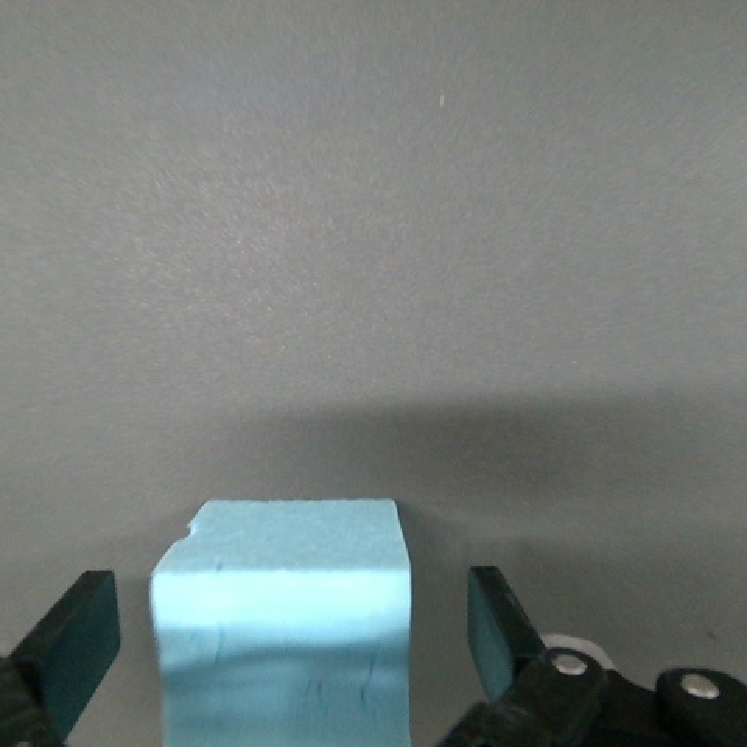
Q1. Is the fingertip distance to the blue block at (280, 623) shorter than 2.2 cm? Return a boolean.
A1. false

